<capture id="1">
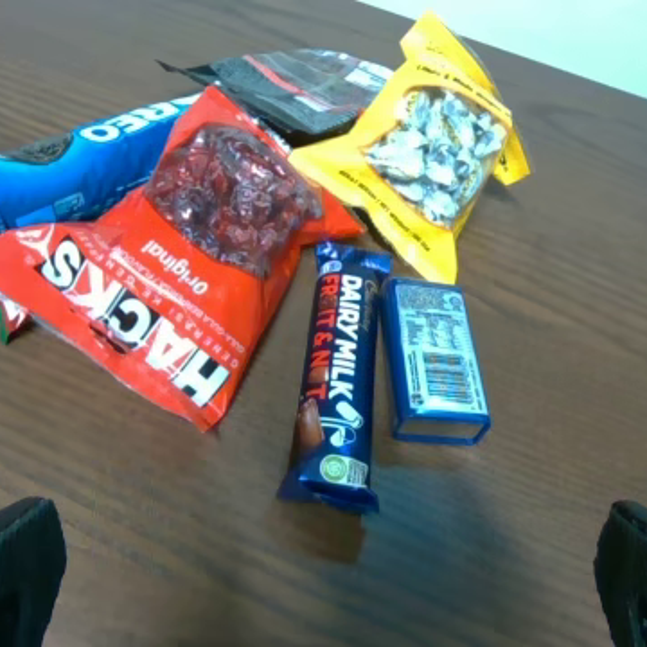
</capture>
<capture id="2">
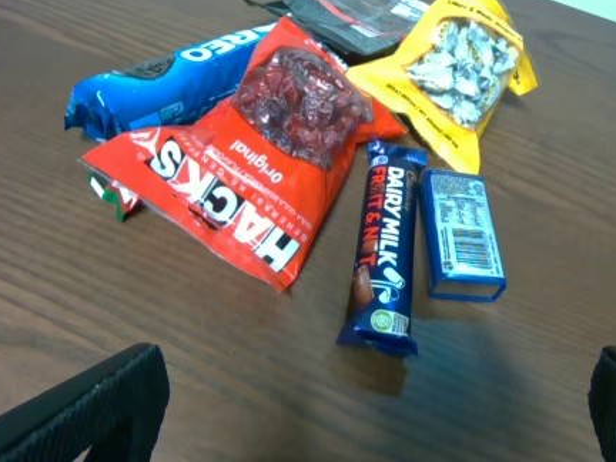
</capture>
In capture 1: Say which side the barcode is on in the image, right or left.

right

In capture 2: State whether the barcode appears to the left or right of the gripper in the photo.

right

